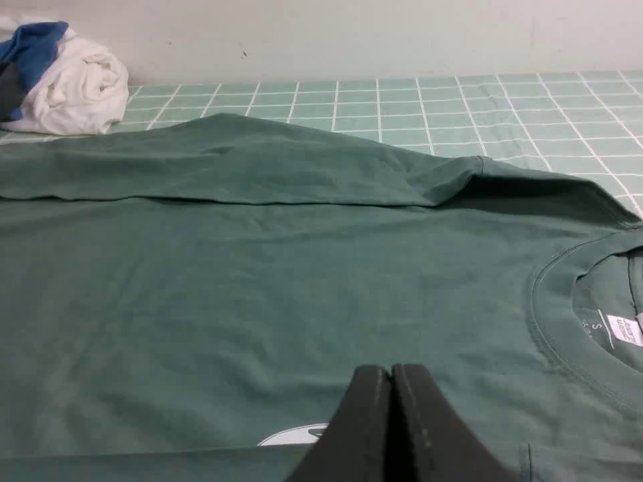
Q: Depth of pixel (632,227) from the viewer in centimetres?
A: 43.5 cm
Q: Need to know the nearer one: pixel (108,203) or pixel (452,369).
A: pixel (452,369)
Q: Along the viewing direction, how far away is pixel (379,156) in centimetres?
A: 55.9 cm
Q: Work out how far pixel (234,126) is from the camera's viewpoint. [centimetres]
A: 62.3 cm
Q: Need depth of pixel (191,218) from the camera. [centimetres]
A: 48.9 cm
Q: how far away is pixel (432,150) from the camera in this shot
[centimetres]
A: 57.6 cm
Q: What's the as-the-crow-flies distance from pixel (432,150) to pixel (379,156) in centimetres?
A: 5.6 cm
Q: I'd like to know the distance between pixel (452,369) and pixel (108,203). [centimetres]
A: 31.8 cm
